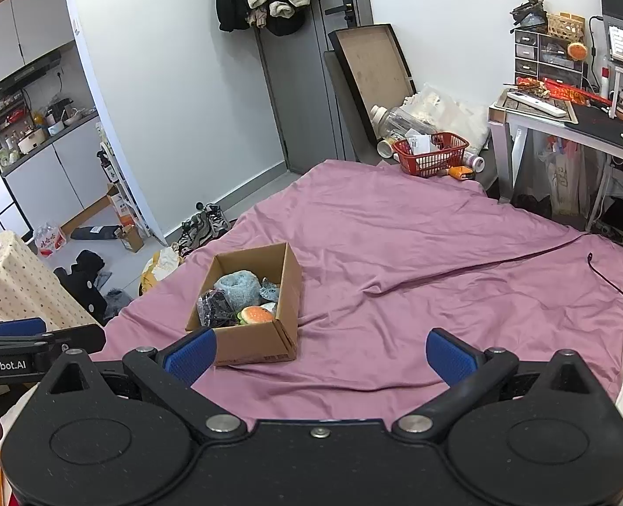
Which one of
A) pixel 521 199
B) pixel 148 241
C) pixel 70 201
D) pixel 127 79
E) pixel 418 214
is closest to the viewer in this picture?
pixel 418 214

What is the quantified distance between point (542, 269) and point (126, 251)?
76.60 inches

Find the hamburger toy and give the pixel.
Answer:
[257, 313]

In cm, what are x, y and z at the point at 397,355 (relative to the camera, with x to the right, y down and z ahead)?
(12.7, 15.2, 45.6)

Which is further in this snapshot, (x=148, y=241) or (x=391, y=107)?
(x=148, y=241)

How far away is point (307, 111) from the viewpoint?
5.472ft

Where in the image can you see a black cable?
(618, 286)

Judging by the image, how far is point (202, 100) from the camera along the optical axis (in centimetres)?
149.0

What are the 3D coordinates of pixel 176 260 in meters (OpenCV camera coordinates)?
(-0.571, 0.030, 1.305)

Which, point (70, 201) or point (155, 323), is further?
point (70, 201)

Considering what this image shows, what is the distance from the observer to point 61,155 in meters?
1.890

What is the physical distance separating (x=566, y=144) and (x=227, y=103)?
5.197 ft

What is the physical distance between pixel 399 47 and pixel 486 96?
395mm

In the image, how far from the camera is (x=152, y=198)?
1.500 metres

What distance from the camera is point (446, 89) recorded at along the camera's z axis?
1062mm

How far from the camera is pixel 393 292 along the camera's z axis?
54.7cm

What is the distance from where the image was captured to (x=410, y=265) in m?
0.586

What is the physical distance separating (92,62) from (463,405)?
1.644m

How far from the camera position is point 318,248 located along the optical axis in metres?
0.694
